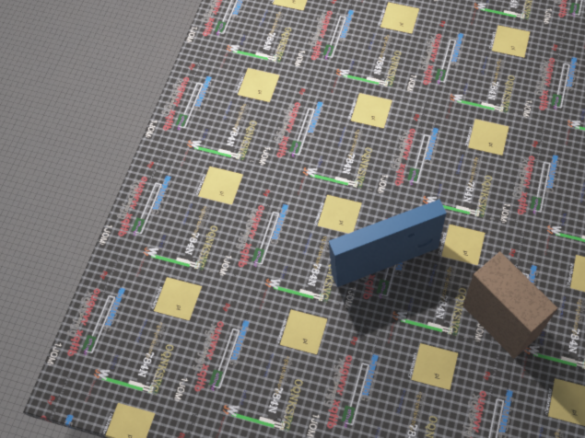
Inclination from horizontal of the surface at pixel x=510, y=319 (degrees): 90
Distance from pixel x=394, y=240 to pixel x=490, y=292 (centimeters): 14.6
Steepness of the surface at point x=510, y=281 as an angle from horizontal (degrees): 0
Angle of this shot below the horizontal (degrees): 65
